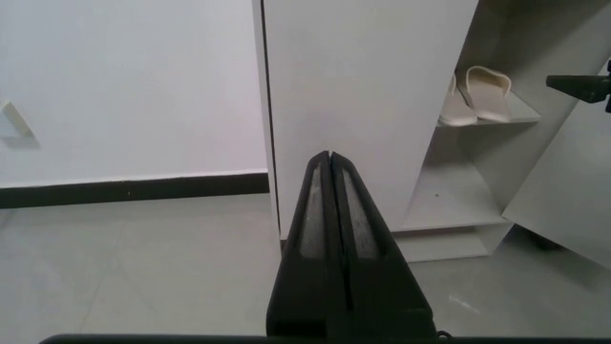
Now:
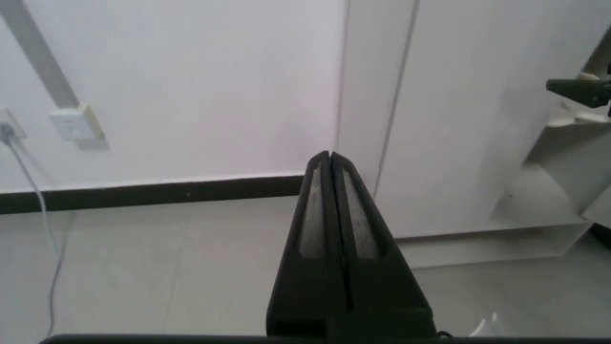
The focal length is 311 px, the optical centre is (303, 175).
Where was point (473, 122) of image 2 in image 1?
[355, 119]
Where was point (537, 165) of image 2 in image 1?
[468, 163]
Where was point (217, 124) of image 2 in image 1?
[143, 123]
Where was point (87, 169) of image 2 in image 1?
[20, 167]
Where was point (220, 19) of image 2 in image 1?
[128, 19]
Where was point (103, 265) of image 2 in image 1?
[33, 261]
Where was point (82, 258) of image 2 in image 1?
[13, 255]
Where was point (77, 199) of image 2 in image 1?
[13, 197]
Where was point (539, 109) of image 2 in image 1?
[424, 106]
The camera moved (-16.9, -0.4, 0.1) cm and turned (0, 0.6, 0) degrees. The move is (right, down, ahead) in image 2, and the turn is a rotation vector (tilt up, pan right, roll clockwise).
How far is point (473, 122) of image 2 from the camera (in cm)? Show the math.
Same point in image 1: (355, 119)
Lens distortion: small
With the camera's turn undone = (355, 119) rotated by (0, -0.6, 0) degrees = (352, 119)
Shift in x = 352 - 473 = -121 px
Pixels from centre = 352 - 303 = 49 px
Depth = (focal length * move right - pixels from centre * move ahead) / shift = (311 * (-16.9) - 49 * 0.1) / (-121) = (-5255.9 - 4.9) / (-121) = -5260.8 / (-121) = 43.5 cm
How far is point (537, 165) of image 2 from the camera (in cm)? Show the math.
Same point in image 1: (468, 163)
Lens distortion: small
With the camera's turn undone = (468, 163) rotated by (0, -0.6, 0) degrees = (464, 163)
Shift in x = 464 - 537 = -73 px
Pixels from centre = 464 - 303 = 161 px
Depth = (focal length * move right - pixels from centre * move ahead) / shift = (311 * (-16.9) - 161 * 0.1) / (-73) = (-5255.9 - 16.1) / (-73) = -5272 / (-73) = 72.2 cm
